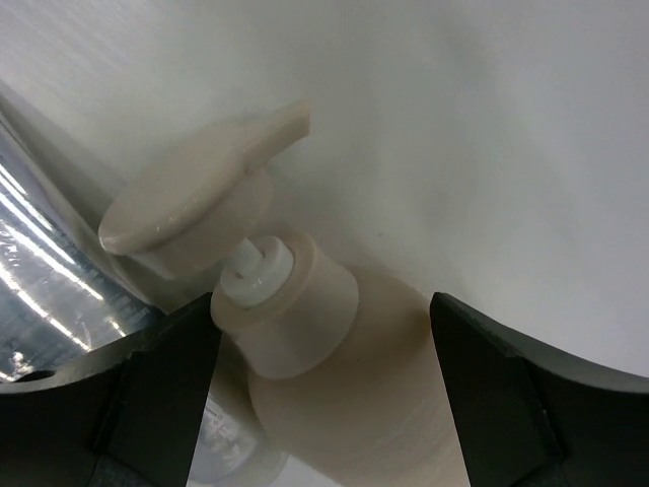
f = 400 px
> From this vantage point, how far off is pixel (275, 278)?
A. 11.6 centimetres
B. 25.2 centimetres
A.
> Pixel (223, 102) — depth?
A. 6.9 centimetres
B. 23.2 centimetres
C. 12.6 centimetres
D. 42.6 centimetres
C.
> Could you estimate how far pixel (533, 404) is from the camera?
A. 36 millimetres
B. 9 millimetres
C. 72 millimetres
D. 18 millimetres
C.
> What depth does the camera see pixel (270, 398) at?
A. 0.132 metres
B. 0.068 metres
A.
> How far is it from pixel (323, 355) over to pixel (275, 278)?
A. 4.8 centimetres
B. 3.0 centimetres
B.
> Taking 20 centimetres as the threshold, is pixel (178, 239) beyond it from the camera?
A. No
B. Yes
A.
